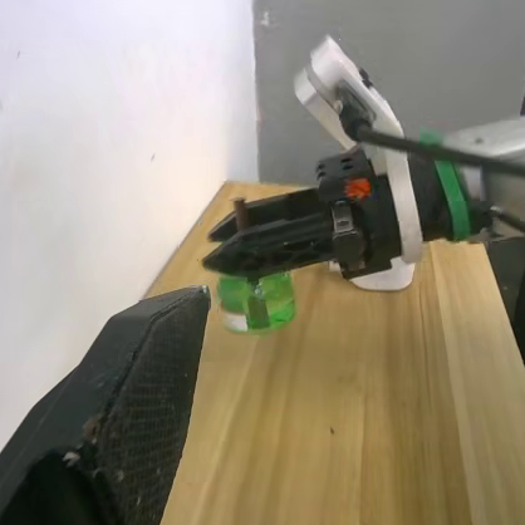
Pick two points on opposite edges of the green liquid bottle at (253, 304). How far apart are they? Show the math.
Real size ≈ 5.0 cm
Edges: (221, 306), (295, 302)
Apparent size = √((295 - 221)² + (306 - 302)²) = 74 px
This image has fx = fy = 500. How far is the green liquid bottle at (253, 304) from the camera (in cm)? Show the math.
Depth = focal length × real size / apparent size = 500 × 5.0 / 74 = 33.8 cm
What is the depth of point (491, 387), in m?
0.326
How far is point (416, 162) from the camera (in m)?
0.252
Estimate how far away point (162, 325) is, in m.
0.079
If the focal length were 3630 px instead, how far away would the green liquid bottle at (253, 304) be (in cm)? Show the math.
Depth = focal length × real size / apparent size = 3630 × 5.0 / 74 = 245.3 cm
